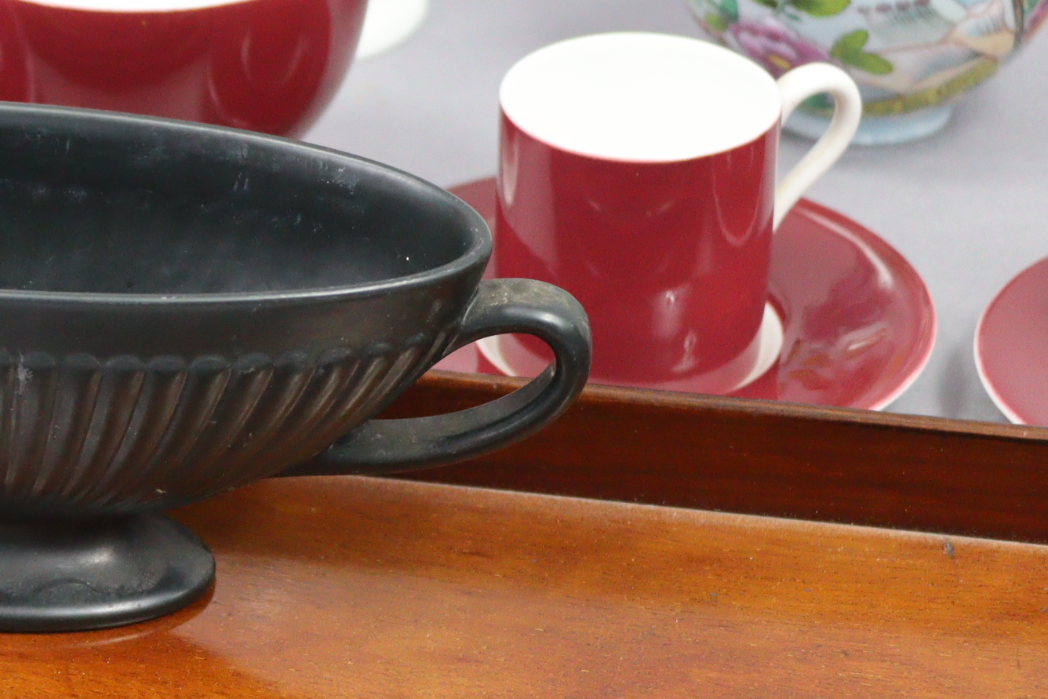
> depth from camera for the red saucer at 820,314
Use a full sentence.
Measured from the camera, the red saucer at 820,314 is 92.7 centimetres away.
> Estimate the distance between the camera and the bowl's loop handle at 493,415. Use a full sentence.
In camera coordinates, the bowl's loop handle at 493,415 has a depth of 79.1 centimetres.
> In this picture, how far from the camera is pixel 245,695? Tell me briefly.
Pixel 245,695 appears at a camera distance of 79.1 centimetres.
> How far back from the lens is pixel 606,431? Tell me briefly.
The distance from the camera to pixel 606,431 is 83.9 centimetres.
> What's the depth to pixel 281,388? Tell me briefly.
The camera's distance to pixel 281,388 comes out to 75.3 centimetres.
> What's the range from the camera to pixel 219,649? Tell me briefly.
Pixel 219,649 sits 80.3 centimetres from the camera.
